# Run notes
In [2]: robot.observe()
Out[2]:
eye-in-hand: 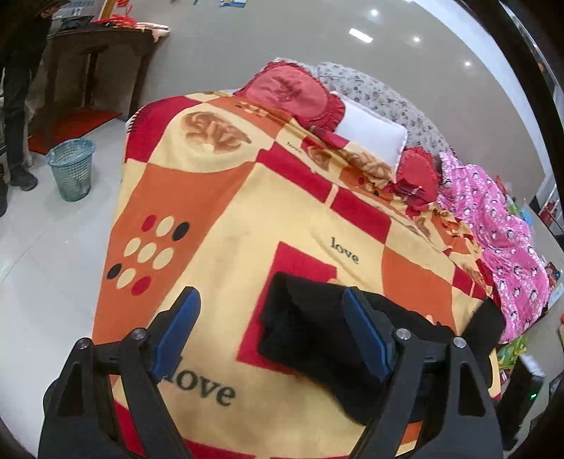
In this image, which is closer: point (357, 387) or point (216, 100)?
point (357, 387)
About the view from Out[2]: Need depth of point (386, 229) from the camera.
34.5cm
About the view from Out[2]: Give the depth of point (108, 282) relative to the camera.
24.0cm
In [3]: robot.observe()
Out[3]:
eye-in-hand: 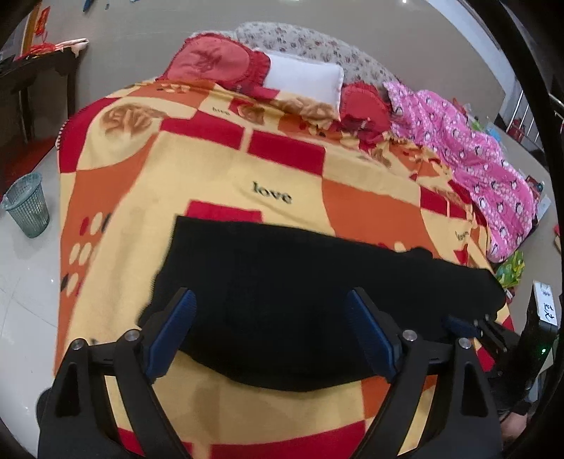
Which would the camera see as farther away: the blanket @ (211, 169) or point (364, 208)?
point (364, 208)
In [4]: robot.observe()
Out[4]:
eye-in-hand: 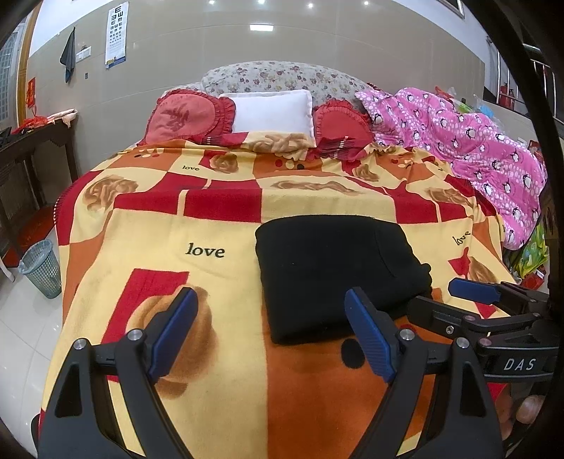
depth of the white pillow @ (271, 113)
76.5cm
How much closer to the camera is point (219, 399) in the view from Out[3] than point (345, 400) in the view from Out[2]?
2.7cm
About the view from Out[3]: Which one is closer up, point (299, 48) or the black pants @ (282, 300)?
the black pants @ (282, 300)
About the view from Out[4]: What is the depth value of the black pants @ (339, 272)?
21.0cm
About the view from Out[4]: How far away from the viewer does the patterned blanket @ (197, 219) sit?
31.6cm
